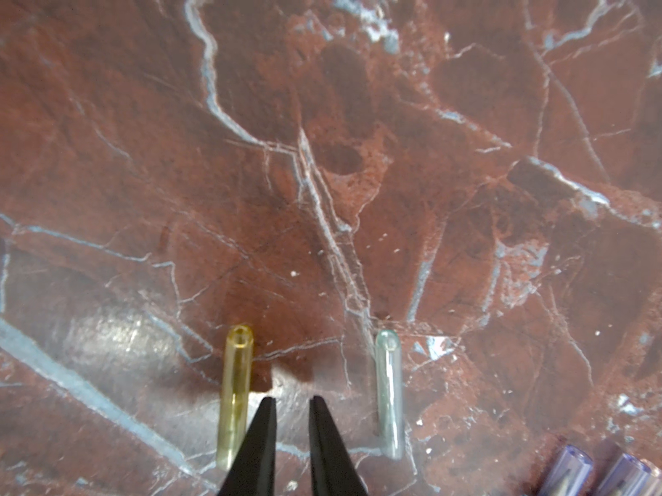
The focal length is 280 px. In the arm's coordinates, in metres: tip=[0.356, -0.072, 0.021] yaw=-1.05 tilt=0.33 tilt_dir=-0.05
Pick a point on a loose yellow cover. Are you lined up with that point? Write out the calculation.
Loose yellow cover: at (237, 392)
Where the gripper would land: (287, 391)
Gap right in the picture: about -0.018 m
Gap up in the picture: about 0.005 m
Picture right, in the arm's axes = (cos(yaw), sin(yaw)) = (cos(-1.05), sin(-1.05)) = (0.498, -0.867)
Picture up, in the arm's axes = (-sin(yaw), cos(yaw)) = (0.867, 0.498)
Move = gap right * picture right + gap up * picture up = -0.018 * (0.498, -0.867) + 0.005 * (0.867, 0.498) = (-0.005, 0.018) m
Target = tip + move = (0.356, -0.072) + (-0.005, 0.018) = (0.351, -0.054) m
Distance to move = sqrt((-0.005)^2 + 0.018^2) = 0.019 m
Lined up (within 0.02 m)? 0.019 < 0.02, so yes
